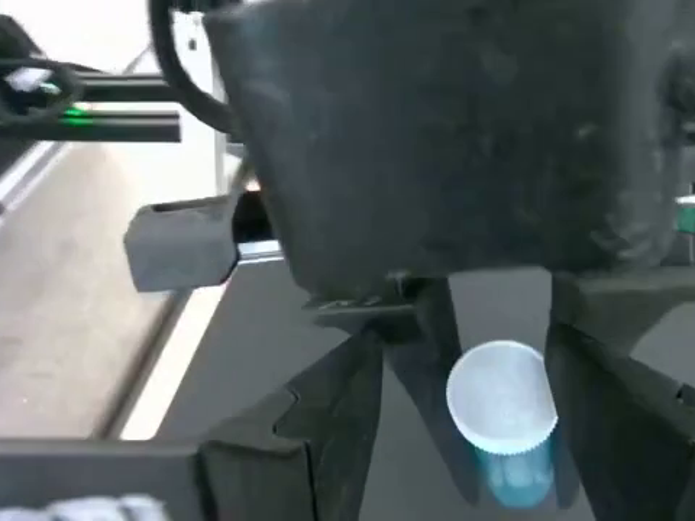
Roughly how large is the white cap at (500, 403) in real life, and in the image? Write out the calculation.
Real size ≈ 2.4 cm
Edges: (485, 343), (513, 454)
Size in the image = sqrt((513 - 485)^2 + (454 - 343)^2) = 114 px
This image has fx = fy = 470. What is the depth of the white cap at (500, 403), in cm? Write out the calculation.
Depth = focal length * real size / size in the image = 470 * 2.4 / 114 = 9.9 cm
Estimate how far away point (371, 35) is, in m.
0.046
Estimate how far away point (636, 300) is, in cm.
10.4
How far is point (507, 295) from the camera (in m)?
0.267
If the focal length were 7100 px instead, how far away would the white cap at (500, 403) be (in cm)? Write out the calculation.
Depth = focal length * real size / size in the image = 7100 * 2.4 / 114 = 149.5 cm
